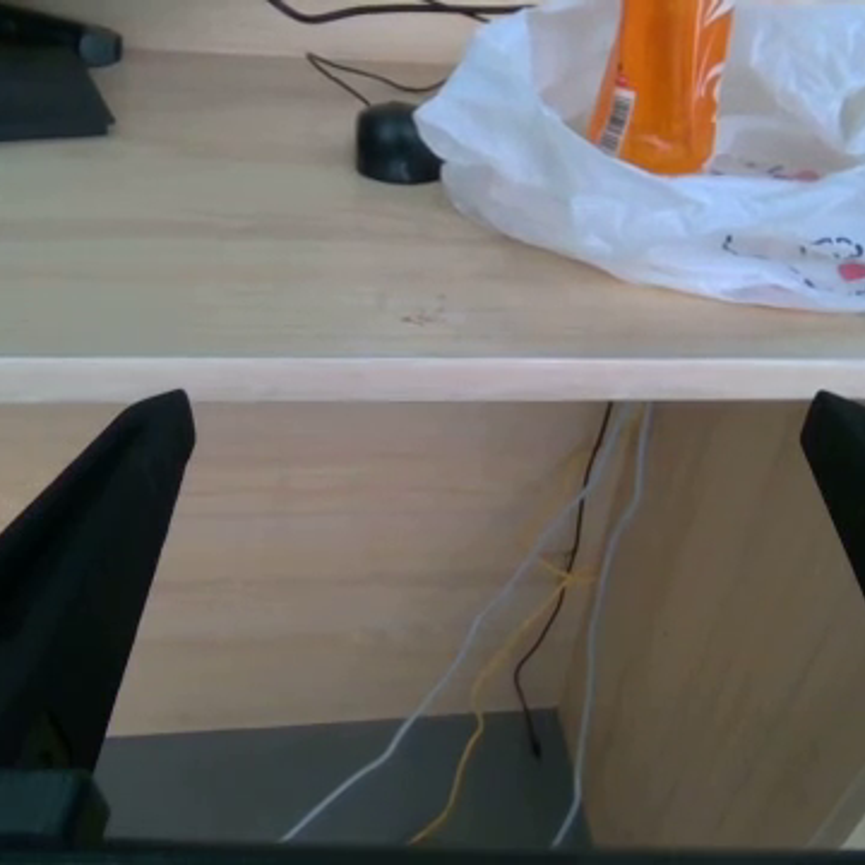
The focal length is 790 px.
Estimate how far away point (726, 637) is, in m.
0.716
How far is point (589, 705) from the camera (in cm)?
106.2
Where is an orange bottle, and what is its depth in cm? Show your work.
Pixel: (652, 130)
Edges: (607, 74), (717, 90)
Span in pixels = sqrt((717 - 607)^2 + (90 - 74)^2) = 111 px
Actual span: about 5.6 cm
Distance = focal length * actual span / span in pixels = 790 * 5.6 / 111 = 39.9 cm
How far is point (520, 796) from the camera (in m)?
1.128
